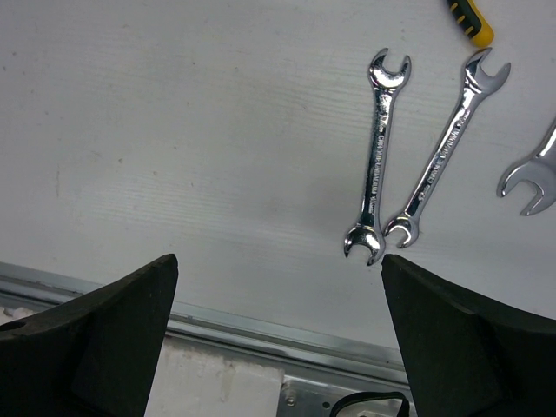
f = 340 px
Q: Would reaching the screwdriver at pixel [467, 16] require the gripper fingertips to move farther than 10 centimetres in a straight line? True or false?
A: True
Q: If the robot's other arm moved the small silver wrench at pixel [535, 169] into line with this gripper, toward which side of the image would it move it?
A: left
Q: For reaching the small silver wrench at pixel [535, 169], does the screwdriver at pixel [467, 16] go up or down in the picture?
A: down
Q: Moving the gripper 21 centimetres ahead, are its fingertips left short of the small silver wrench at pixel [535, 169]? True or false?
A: False
